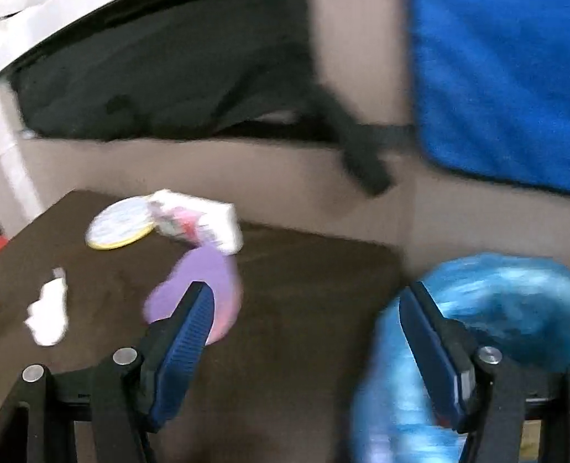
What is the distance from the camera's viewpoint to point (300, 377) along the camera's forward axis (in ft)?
0.791

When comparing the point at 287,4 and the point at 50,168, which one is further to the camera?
the point at 50,168

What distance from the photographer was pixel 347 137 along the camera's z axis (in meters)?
0.255

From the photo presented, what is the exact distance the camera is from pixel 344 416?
0.210m

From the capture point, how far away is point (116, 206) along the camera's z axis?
455 millimetres

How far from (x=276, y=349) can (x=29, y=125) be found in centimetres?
67.6

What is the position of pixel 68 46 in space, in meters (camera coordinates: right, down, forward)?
(-0.324, -0.258, 0.367)

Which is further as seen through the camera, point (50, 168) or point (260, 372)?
point (50, 168)

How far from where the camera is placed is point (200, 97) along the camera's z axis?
0.320 m

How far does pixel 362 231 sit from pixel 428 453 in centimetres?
22.9

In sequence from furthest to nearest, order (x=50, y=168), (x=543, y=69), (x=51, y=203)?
(x=51, y=203)
(x=50, y=168)
(x=543, y=69)

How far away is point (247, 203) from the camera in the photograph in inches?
15.52

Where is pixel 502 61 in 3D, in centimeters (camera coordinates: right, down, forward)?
(15.1, -11.5, 17.8)

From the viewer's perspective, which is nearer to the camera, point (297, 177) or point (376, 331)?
point (376, 331)

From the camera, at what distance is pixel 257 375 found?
0.808ft

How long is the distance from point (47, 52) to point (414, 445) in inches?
26.28

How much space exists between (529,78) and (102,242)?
0.482 m

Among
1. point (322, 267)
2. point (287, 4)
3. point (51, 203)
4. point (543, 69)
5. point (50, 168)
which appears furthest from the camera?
point (51, 203)

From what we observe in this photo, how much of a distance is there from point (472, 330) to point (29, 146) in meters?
0.917

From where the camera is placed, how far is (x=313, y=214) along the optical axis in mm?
361

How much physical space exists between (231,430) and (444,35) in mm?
317

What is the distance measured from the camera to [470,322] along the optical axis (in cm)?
26.7

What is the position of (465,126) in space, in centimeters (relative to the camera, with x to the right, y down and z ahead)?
(13.6, -7.7, 22.2)
